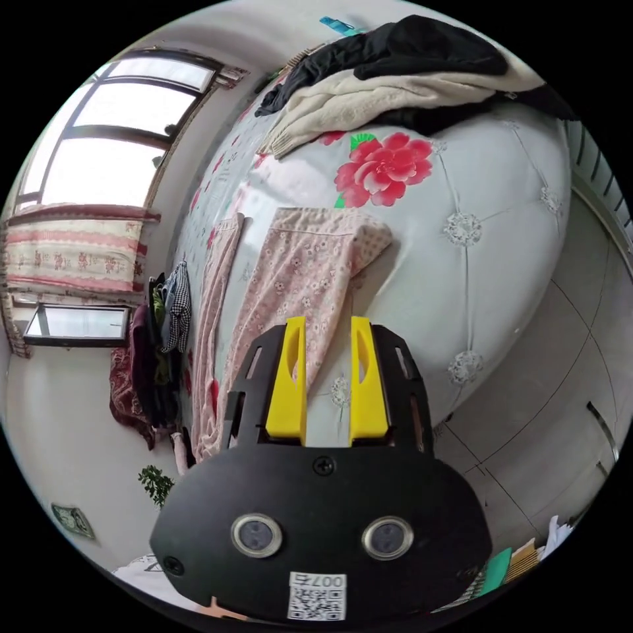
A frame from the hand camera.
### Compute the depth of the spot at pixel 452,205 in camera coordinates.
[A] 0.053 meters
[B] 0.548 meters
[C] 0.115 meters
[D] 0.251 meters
[C] 0.115 meters

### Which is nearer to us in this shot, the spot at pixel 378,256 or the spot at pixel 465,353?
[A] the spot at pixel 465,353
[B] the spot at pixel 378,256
[A] the spot at pixel 465,353

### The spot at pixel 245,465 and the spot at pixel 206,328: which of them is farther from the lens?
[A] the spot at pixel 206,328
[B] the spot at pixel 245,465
[A] the spot at pixel 206,328

